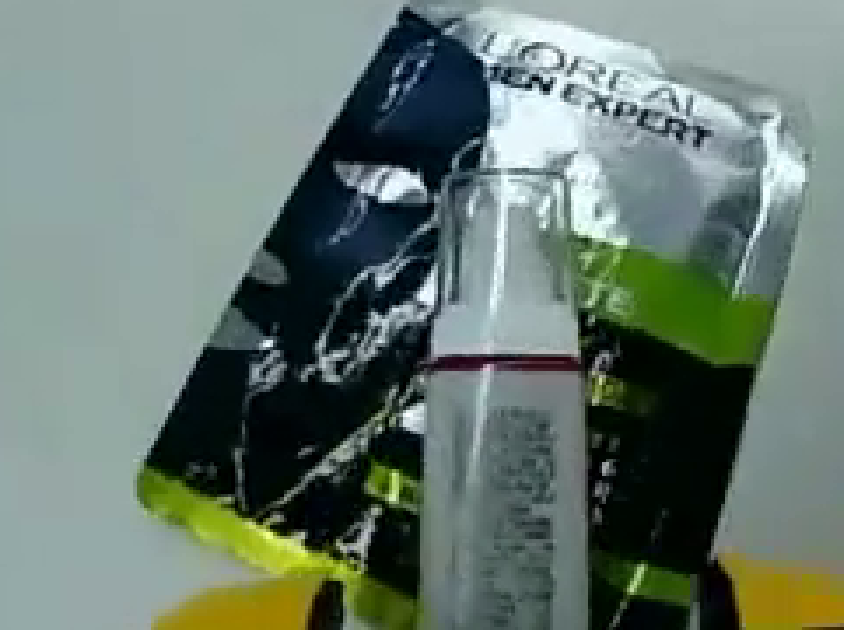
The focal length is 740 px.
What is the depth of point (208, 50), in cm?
20.3
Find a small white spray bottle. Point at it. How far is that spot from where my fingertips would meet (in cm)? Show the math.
Where the fingertips would meet: pixel (466, 519), depth: about 12.4 cm
Small white spray bottle: pixel (509, 463), depth: about 12.1 cm
Forward = object depth - fingertip depth = 12.1 - 12.4 = -0.3 cm
Right of the fingertips: about 0.7 cm
Down from the fingertips: about -1.2 cm
Total distance = sqrt(forward^2 + right^2 + down^2) = sqrt((-0.3)^2 + 0.7^2 + (-1.2)^2) = 1.4 cm
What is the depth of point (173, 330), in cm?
16.5
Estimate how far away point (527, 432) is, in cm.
12.3
